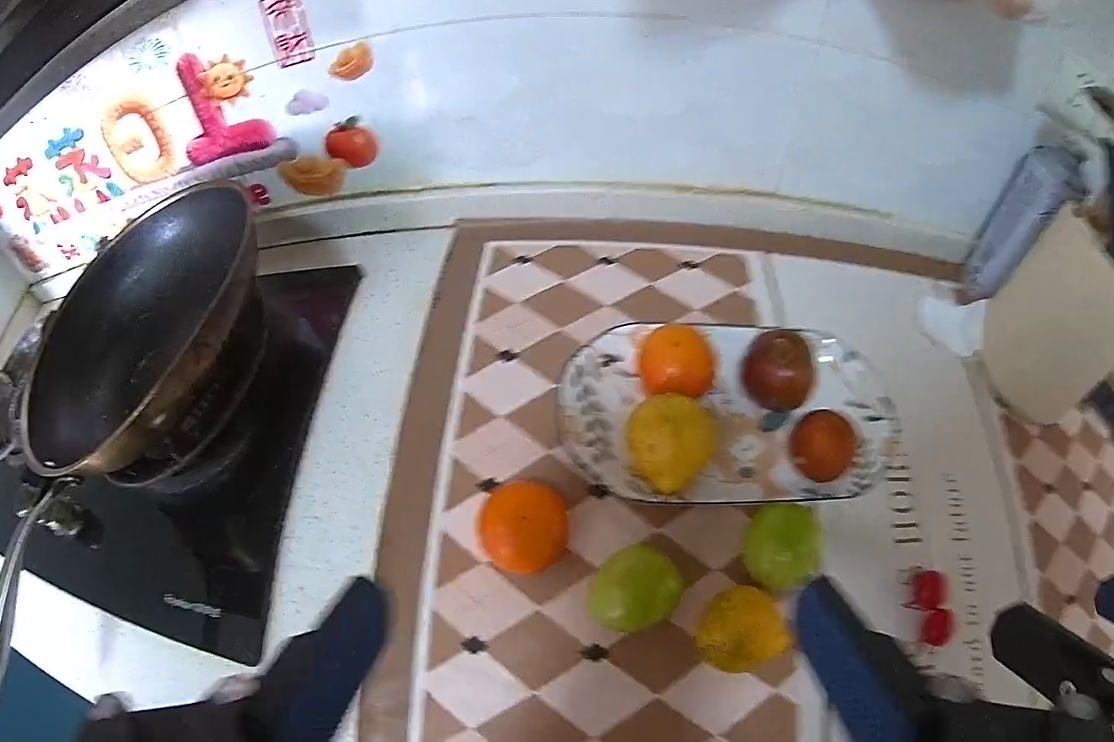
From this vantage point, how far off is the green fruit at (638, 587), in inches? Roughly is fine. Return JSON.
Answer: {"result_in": 12}
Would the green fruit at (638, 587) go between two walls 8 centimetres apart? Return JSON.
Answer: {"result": true}
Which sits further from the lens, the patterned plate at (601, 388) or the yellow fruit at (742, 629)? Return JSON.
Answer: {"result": "patterned plate"}
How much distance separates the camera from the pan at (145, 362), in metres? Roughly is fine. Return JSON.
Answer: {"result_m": 0.38}
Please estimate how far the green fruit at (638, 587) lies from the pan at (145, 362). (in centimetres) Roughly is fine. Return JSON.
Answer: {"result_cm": 51}
